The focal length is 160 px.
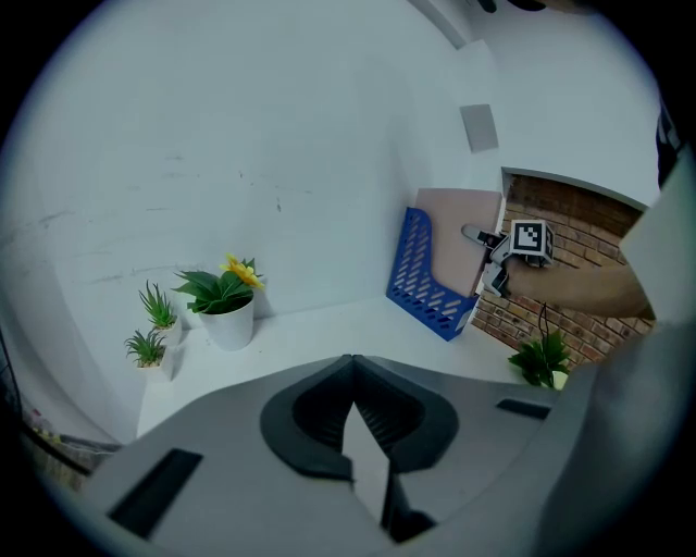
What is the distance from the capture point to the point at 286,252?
1.145 feet

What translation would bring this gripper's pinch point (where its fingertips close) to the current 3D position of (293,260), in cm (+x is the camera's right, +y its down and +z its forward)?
(-13.7, -8.9, 25.3)

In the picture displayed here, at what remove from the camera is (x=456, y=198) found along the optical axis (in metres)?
0.344

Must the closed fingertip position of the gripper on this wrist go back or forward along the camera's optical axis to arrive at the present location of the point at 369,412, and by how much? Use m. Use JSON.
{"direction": "back", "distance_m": 0.025}

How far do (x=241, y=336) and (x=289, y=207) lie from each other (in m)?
0.273

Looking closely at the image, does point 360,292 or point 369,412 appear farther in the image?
point 360,292

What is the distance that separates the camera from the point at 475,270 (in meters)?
0.323

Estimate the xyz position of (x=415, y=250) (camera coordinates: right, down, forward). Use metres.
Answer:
(0.194, -0.074, 0.455)

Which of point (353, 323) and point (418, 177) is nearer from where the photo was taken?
point (353, 323)

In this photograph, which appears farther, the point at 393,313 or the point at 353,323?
the point at 393,313

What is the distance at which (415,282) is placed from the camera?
1.540ft

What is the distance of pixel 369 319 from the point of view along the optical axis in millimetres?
438

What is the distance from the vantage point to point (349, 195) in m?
0.376

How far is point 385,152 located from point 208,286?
1.664 feet

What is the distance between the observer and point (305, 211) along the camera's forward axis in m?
0.336

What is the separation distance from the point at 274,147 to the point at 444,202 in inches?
16.33

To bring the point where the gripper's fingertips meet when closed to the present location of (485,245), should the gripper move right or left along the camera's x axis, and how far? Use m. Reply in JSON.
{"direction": "right", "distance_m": 0.276}

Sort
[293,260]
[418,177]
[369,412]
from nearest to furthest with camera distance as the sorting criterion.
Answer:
[369,412]
[293,260]
[418,177]

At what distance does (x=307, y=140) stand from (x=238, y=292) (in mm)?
326

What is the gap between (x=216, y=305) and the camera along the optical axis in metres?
0.221

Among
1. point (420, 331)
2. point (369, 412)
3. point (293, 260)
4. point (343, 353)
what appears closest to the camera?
point (369, 412)

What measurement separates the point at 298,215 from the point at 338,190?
11.3cm

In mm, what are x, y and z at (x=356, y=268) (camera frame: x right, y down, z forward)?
(20, -23, 469)

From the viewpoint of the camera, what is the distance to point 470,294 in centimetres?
34.1

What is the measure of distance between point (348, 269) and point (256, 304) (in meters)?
0.255

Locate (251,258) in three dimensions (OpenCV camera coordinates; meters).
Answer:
(-0.203, -0.037, 0.311)

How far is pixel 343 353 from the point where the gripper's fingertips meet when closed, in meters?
0.226
